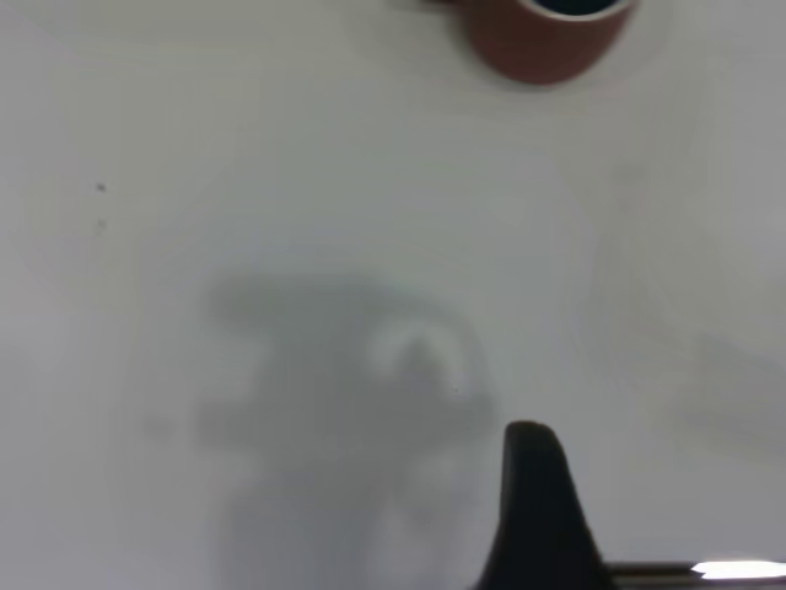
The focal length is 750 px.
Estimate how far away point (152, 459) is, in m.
0.424
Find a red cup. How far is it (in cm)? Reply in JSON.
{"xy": [536, 42], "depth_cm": 38.1}
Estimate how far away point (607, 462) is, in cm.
43.3
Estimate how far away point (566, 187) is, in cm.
44.2
